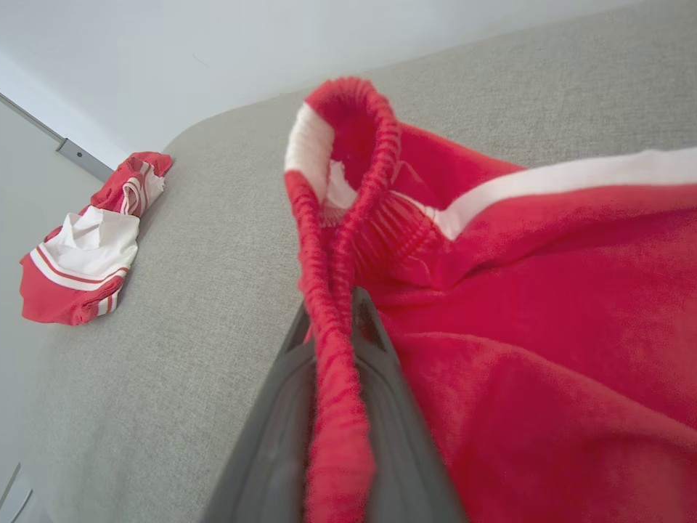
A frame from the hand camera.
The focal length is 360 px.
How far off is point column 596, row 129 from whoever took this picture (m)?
0.191 metres

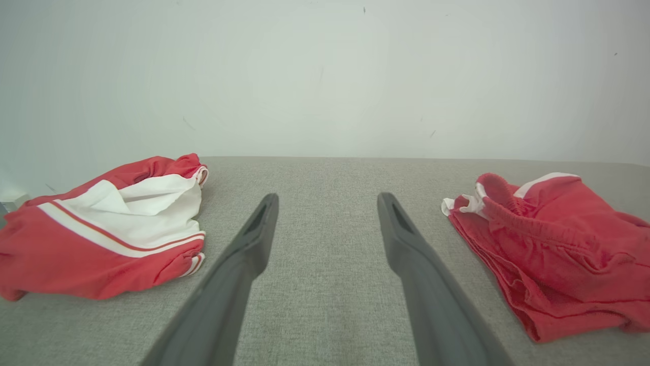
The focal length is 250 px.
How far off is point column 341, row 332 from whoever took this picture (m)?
0.179 metres

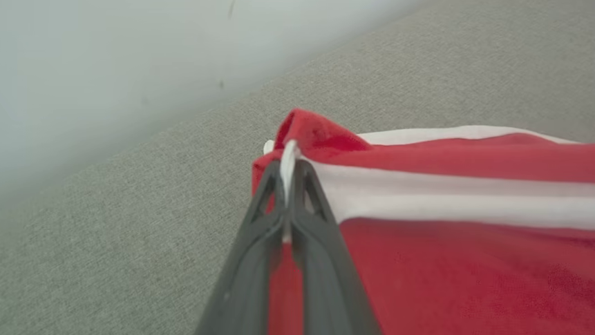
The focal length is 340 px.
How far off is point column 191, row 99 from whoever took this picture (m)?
0.368 metres

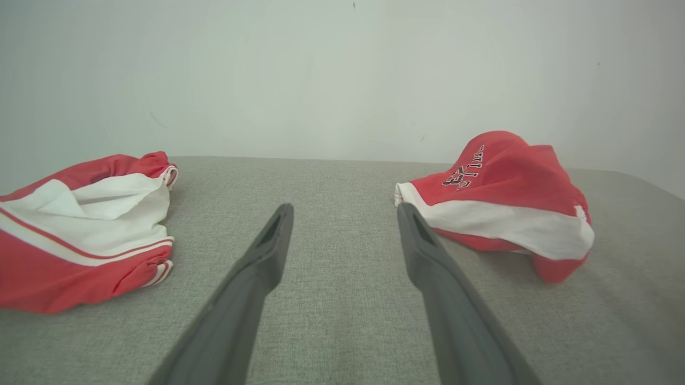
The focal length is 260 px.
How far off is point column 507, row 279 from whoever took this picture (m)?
0.229 metres

